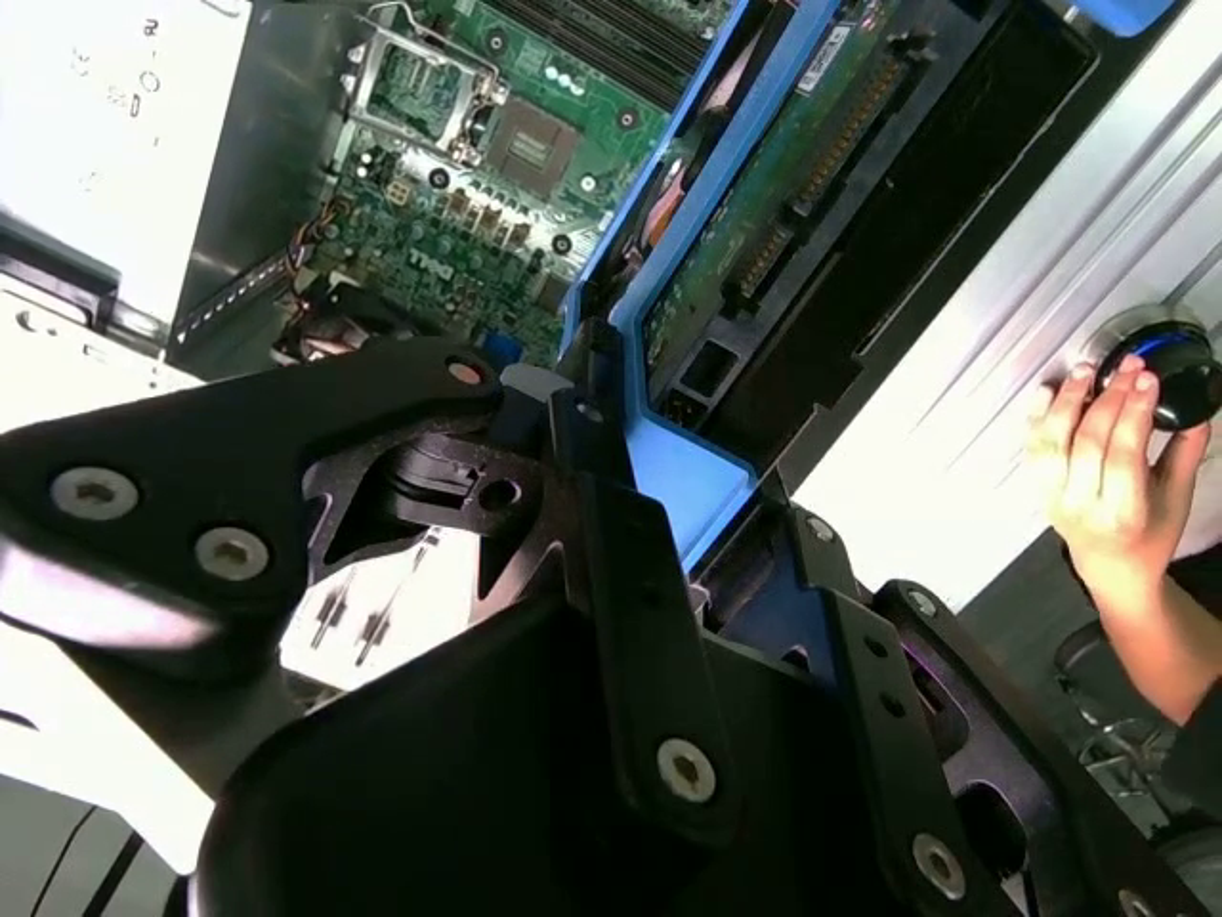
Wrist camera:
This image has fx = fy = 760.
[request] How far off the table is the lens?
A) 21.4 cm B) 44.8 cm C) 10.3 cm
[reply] B
